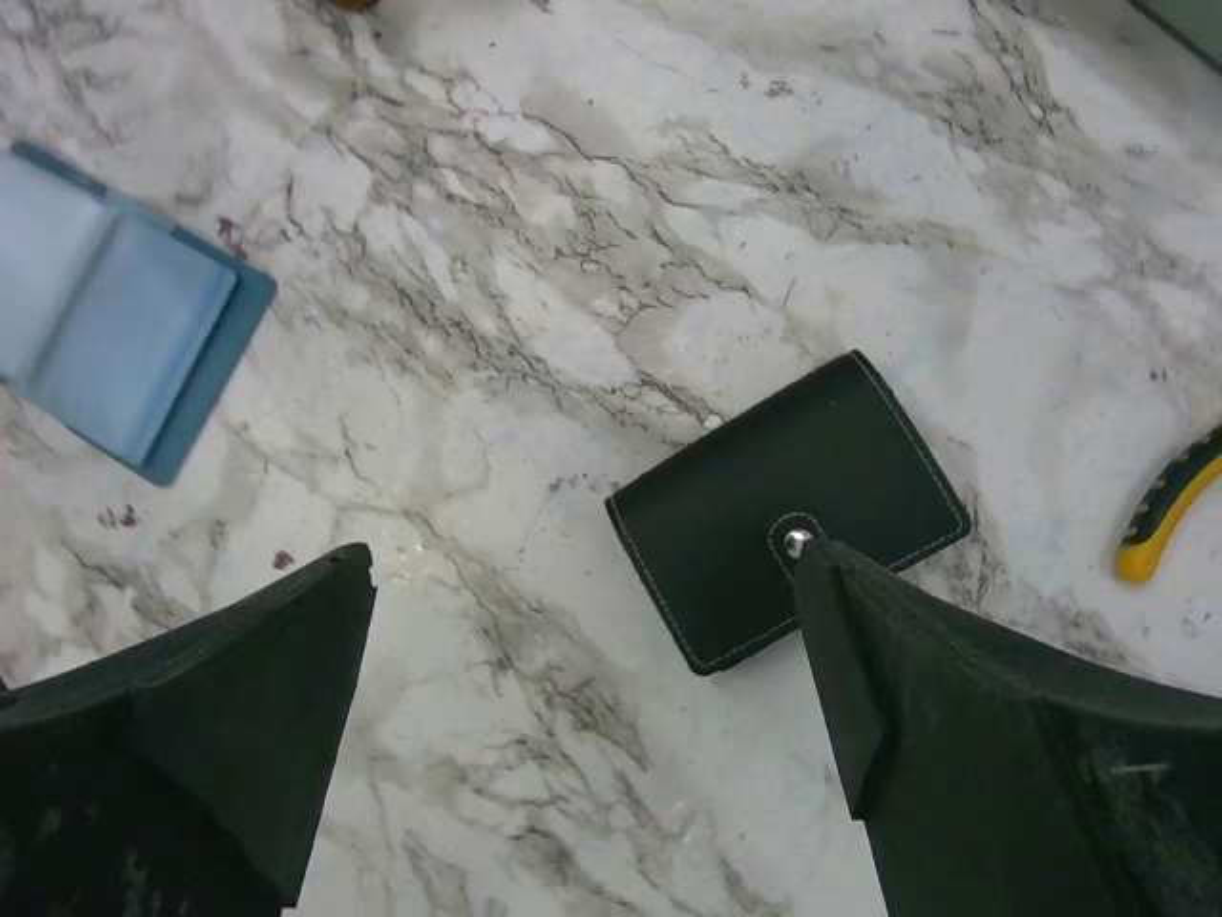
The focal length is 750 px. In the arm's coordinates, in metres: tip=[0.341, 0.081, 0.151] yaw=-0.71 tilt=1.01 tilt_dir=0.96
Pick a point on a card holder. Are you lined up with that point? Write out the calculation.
Card holder: pixel (829, 459)
Spot straight below the gripper: (654, 561)
Gap right in the picture: about 0.060 m
Gap up in the picture: about 0.033 m
Picture right, in the arm's axes = (cos(yaw), sin(yaw)) = (cos(-0.71), sin(-0.71)) = (0.758, -0.652)
Picture up, in the arm's axes = (-sin(yaw), cos(yaw)) = (0.652, 0.758)
Move = gap right * picture right + gap up * picture up = 0.060 * (0.758, -0.652) + 0.033 * (0.652, 0.758) = (0.067, -0.014) m
Goal = tip + move = (0.341, 0.081) + (0.067, -0.014) = (0.408, 0.067) m
Length of the move = sqrt(0.067^2 + (-0.014)^2) = 0.068 m
Lined up (within 0.02 m)? 0.068 >= 0.02, so no
